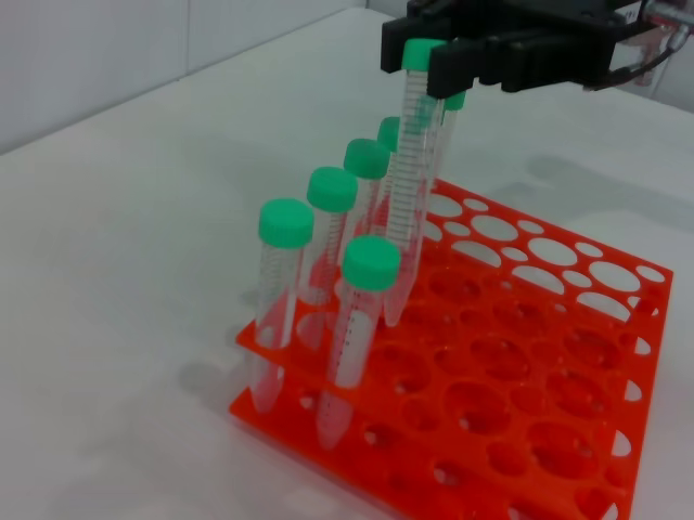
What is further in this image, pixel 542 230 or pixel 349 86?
pixel 349 86

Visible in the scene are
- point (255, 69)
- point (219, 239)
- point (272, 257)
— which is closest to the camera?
point (272, 257)

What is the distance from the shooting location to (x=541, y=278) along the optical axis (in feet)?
1.475

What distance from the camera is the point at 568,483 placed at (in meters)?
0.251

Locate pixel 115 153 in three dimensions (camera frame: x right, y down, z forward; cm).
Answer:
(-16.3, -8.0, 48.5)

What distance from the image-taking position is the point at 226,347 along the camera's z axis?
13.71 inches

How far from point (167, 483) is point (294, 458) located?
0.183ft

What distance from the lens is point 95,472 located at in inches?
10.92

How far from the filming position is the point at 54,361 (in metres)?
0.322

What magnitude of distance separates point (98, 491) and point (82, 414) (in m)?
0.042

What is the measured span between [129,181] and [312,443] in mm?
250

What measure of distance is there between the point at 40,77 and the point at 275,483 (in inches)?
13.72

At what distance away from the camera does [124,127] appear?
1.698ft

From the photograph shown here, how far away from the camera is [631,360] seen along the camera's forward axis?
12.61 inches

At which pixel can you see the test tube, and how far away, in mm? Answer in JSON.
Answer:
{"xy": [409, 207], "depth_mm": 268}

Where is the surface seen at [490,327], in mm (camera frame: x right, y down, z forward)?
(73, 31, 318)

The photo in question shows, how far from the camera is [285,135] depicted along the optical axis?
55.7 centimetres

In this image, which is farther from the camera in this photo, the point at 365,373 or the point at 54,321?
the point at 54,321
